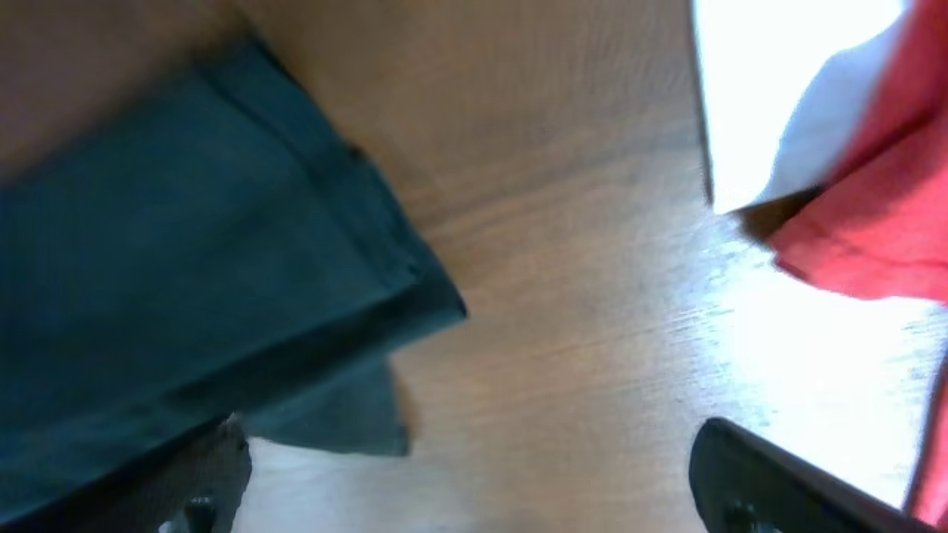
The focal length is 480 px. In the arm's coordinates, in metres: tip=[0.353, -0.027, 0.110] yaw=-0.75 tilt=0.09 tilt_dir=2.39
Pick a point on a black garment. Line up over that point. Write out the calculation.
Black garment: at (222, 274)
Going straight down, the gripper lands at: (496, 226)
Gap right in the image ≈ -0.130 m
Gap up in the image ≈ -0.029 m
Image right, in the arm's axes = (cos(yaw), sin(yaw)) = (cos(-0.75), sin(-0.75)) = (0.732, -0.682)
Image up, in the arm's axes = (-sin(yaw), cos(yaw)) = (0.682, 0.732)
Move = gap right * image right + gap up * image up = -0.130 * (0.732, -0.682) + (-0.029) * (0.682, 0.732) = (-0.115, 0.067) m
Target = tip + move = (0.353, -0.027) + (-0.115, 0.067) = (0.238, 0.040) m
Distance to move = sqrt((-0.115)^2 + 0.067^2) = 0.133 m
Lined up before the move (within 0.02 m)? 0.133 >= 0.02, so no
